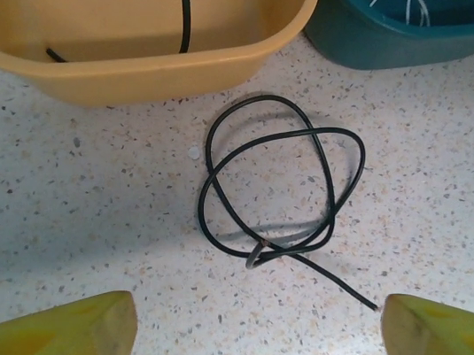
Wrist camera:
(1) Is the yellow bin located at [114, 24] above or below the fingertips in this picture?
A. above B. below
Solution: A
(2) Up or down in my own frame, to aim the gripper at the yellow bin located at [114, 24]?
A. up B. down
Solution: A
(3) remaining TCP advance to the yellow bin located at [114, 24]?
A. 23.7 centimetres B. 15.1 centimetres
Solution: B
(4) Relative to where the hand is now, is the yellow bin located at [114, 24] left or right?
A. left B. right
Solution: A
